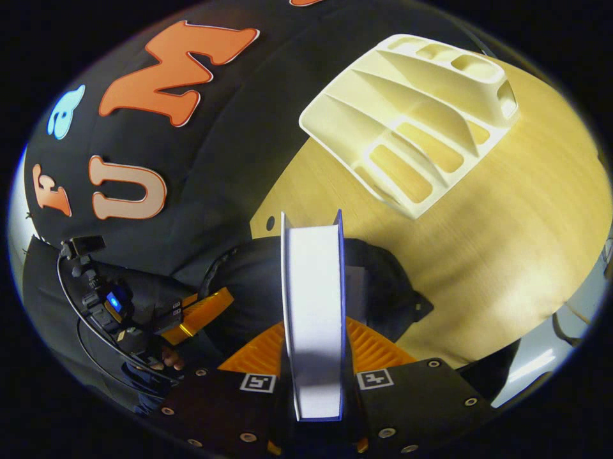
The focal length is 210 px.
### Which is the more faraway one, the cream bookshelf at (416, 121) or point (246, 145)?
point (246, 145)

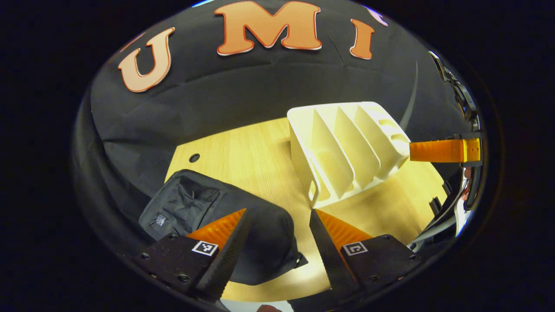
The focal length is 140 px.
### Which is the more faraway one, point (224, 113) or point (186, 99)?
point (224, 113)

